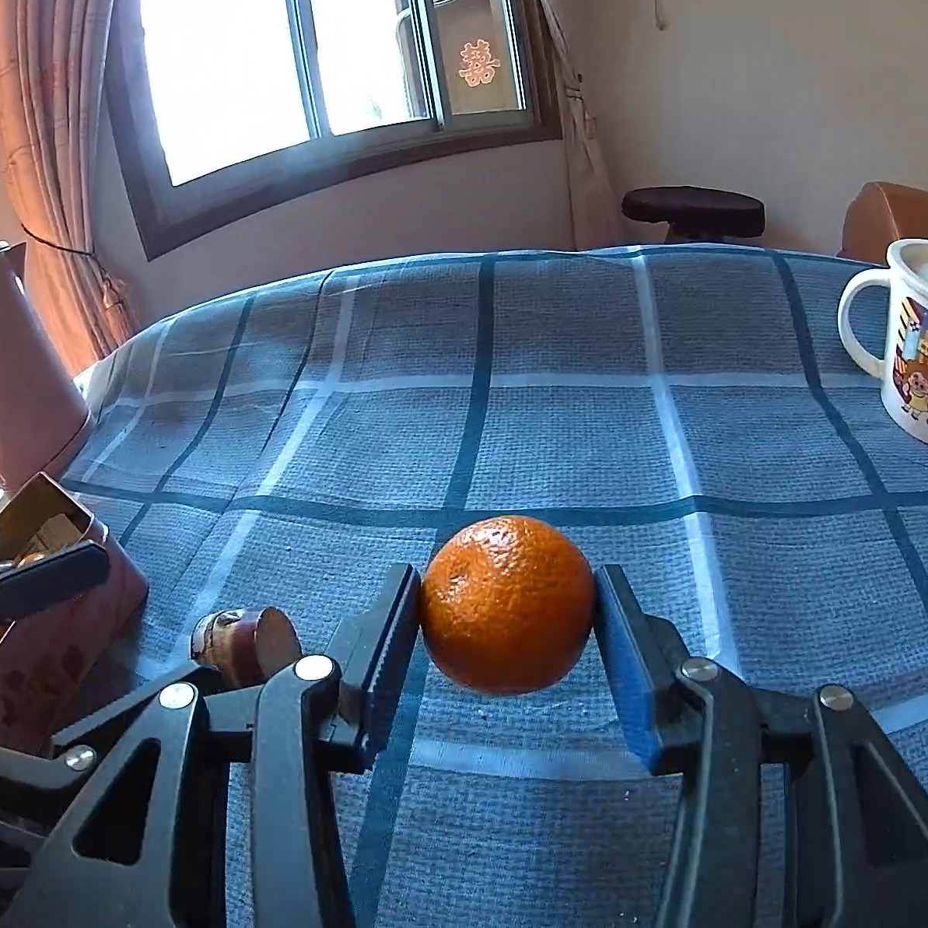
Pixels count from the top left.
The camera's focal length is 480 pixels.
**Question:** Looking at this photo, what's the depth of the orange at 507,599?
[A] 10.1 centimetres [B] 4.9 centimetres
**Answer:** [A]

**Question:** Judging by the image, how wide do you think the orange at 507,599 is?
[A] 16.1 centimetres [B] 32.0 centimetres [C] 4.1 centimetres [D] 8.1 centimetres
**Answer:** [C]

